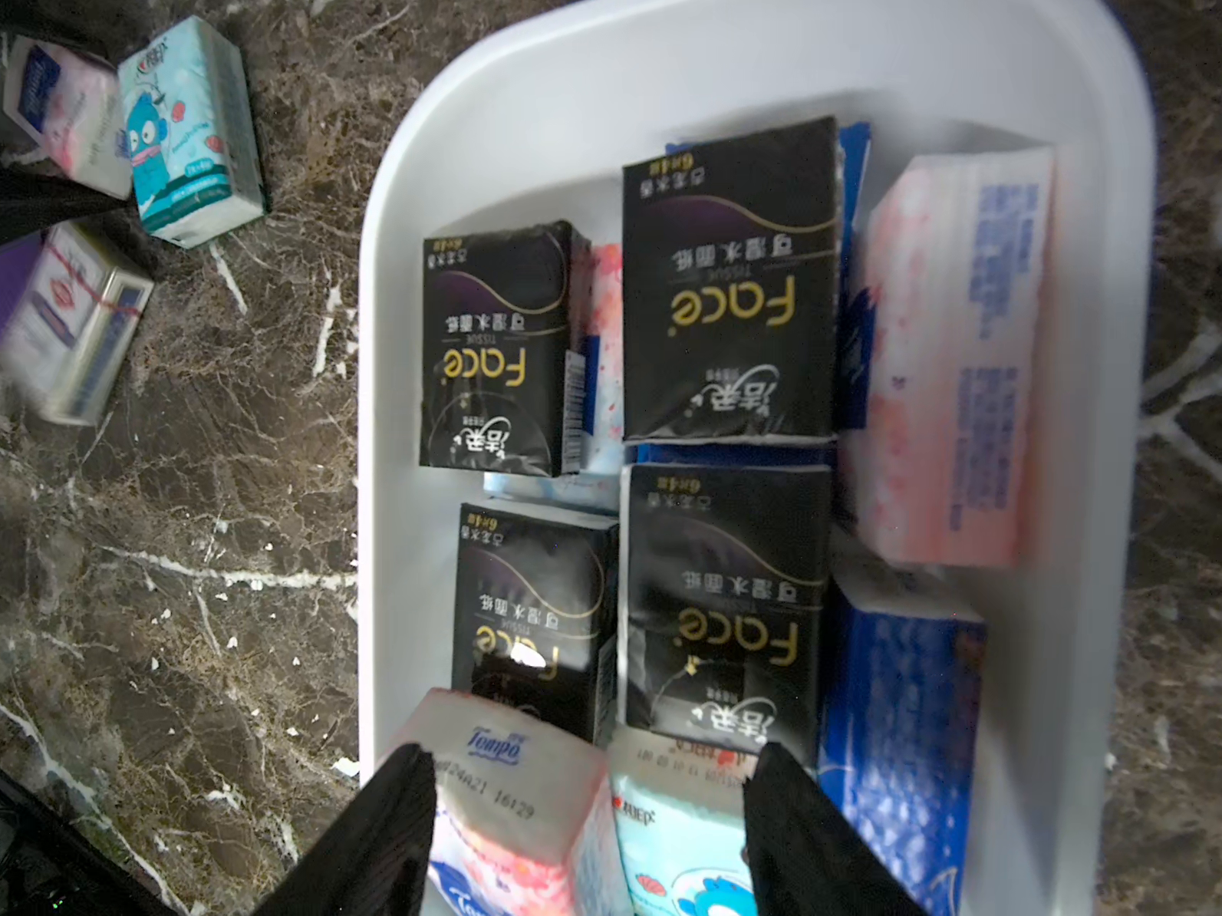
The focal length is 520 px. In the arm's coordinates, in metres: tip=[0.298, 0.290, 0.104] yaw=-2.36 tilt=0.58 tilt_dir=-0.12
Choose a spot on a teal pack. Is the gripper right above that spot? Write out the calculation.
Teal pack: pixel (188, 118)
Going straight down, the gripper lands at: (640, 685)
Error right in the picture: about -0.207 m
Error up in the picture: about 0.187 m
Picture right, in the arm's axes = (cos(yaw), sin(yaw)) = (cos(-2.36), sin(-2.36)) = (-0.710, -0.704)
Picture up, in the arm's axes = (-sin(yaw), cos(yaw)) = (0.704, -0.710)
Move = error right * picture right + error up * picture up = -0.207 * (-0.710, -0.704) + 0.187 * (0.704, -0.710) = (0.279, 0.013) m
New position = tip + move = (0.298, 0.290) + (0.279, 0.013) = (0.577, 0.303) m
Length of the move = sqrt(0.279^2 + 0.013^2) = 0.279 m
Lined up (within 0.02 m)? 0.279 >= 0.02, so no
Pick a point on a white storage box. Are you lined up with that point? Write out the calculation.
White storage box: pixel (617, 77)
Going straight down, the gripper lands at: (640, 685)
Error right in the picture: about -0.006 m
Error up in the picture: about 0.140 m
Picture right, in the arm's axes = (cos(yaw), sin(yaw)) = (cos(-2.36), sin(-2.36)) = (-0.710, -0.704)
Picture up, in the arm's axes = (-sin(yaw), cos(yaw)) = (0.704, -0.710)
Move = error right * picture right + error up * picture up = -0.006 * (-0.710, -0.704) + 0.140 * (0.704, -0.710) = (0.103, -0.095) m
New position = tip + move = (0.298, 0.290) + (0.103, -0.095) = (0.401, 0.195) m
Length of the move = sqrt(0.103^2 + (-0.095)^2) = 0.140 m
Lined up (within 0.02 m)? 0.140 >= 0.02, so no
